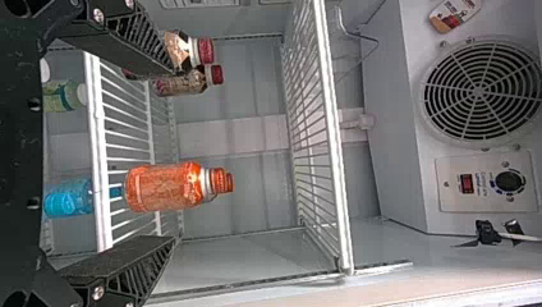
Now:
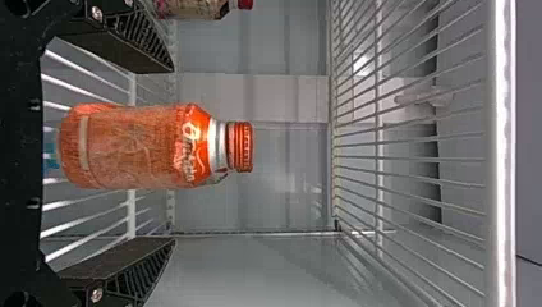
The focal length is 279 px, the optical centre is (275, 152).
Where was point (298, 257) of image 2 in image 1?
[270, 245]
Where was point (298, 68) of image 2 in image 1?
[264, 110]
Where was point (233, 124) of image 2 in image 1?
[213, 170]
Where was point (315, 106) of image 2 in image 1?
[278, 137]
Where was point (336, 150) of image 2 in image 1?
[297, 168]
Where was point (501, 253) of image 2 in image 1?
[342, 223]
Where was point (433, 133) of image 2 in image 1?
[368, 147]
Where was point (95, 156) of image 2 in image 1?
[144, 195]
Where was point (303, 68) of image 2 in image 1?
[267, 110]
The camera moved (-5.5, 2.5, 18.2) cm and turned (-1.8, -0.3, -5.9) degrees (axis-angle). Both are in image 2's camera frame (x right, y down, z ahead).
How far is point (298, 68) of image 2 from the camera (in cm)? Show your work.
Same point in image 1: (264, 110)
Lens distortion: small
Without the rotation = (264, 110) rotated by (1.8, 0.3, 5.9) degrees = (270, 100)
Disparity in y = 100 - 68 = 32 px
Pixels from centre = 100 - 152 = -52 px
Depth = (focal length * move down - pixels from centre * move ahead) / disparity = (279 * 2.5 - (-52) * 18.2) / 32 = (697.5 - (-946.4)) / 32 = 1643.9 / 32 = 51.4 cm
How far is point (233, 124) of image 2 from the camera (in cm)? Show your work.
Same point in image 1: (213, 170)
Lens distortion: small
Without the rotation = (213, 170) rotated by (1.8, 0.3, 5.9) degrees = (214, 155)
Disparity in y = 155 - 124 = 31 px
Pixels from centre = 155 - 152 = 3 px
Depth = (focal length * move down - pixels from centre * move ahead) / disparity = (279 * 2.5 - 3 * 18.2) / 31 = (697.5 - 54.6) / 31 = 642.9 / 31 = 20.7 cm
